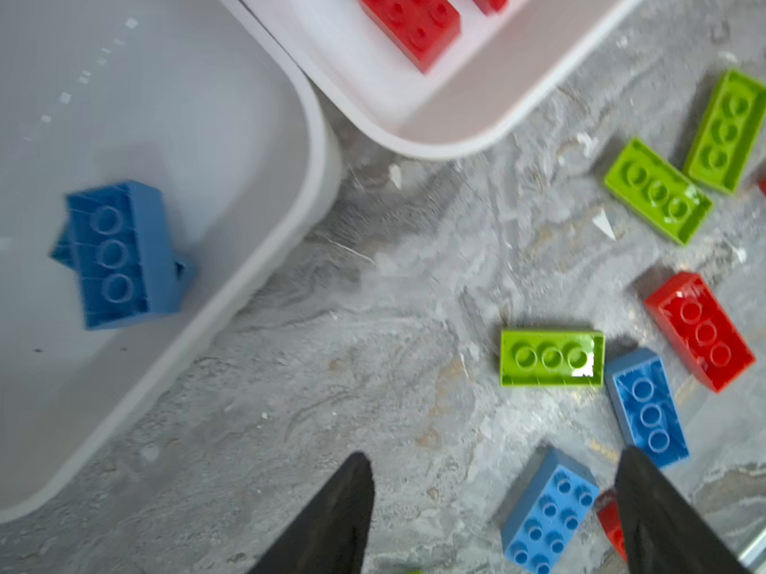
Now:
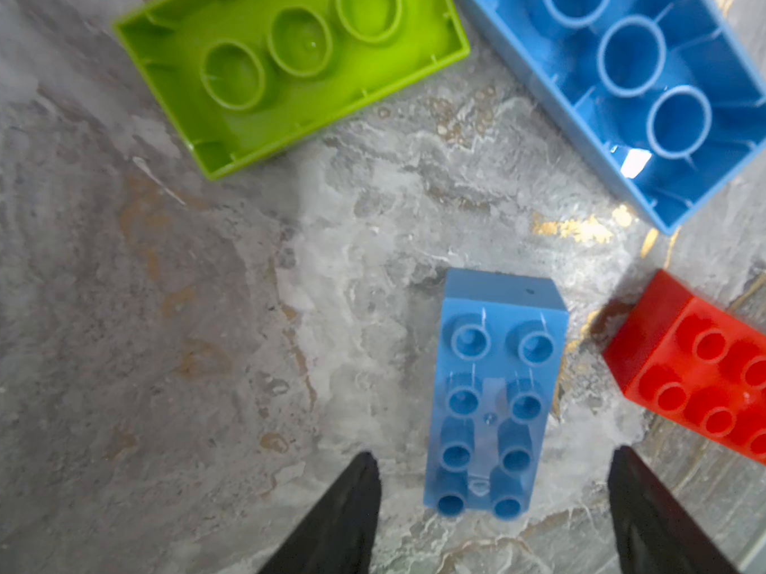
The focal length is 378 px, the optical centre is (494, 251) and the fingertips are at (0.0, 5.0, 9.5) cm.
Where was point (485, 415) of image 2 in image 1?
[554, 520]
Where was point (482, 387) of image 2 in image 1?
[557, 507]
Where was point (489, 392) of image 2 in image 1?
[558, 510]
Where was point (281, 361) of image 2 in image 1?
[462, 455]
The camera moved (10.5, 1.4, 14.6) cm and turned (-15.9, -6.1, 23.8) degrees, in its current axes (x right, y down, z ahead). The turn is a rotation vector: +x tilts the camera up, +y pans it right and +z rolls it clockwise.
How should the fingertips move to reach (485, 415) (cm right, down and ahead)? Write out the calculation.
In image 1: (554, 520)
Lens distortion: small
With the camera's turn undone = (554, 520) rotated by (15.9, 6.1, -23.8) degrees = (659, 346)
Shift in x = 659 - 485 = 174 px
Pixels from centre = 659 - 494 = 165 px
Depth = (focal length · move right - pixels from centre · move ahead) / shift = (378 · 10.5 - 165 · 14.6) / 174 = (3969 - 2409) / 174 = 1560 / 174 = 9.0 cm
Right of the camera ≈ -0.2 cm
Down from the camera ≈ 3.6 cm
From the fingertips = (right, down, depth) - fingertips = (-0.2, 3.6, 9.0) - (0.0, 5.0, 9.5) = (-0.2, -1.4, -0.5) cm
Would the fingertips close on that exact spot? maybe
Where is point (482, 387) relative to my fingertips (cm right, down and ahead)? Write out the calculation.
In image 1: (557, 507)
Lens distortion: small
With the camera's turn undone = (557, 507) rotated by (15.9, 6.1, -23.8) degrees = (658, 335)
Shift in x = 658 - 482 = 176 px
Pixels from centre = 658 - 494 = 164 px
Depth = (focal length · move right - pixels from centre · move ahead) / shift = (378 · 10.5 - 164 · 14.6) / 176 = (3969 - 2394.4) / 176 = 1574.6 / 176 = 8.9 cm
Right of the camera ≈ -0.3 cm
Down from the camera ≈ 3.0 cm
From the fingertips = (right, down, depth) - fingertips = (-0.3, 3.0, 8.9) - (0.0, 5.0, 9.5) = (-0.3, -2.0, -0.6) cm
Would the fingertips close on that exact spot? no
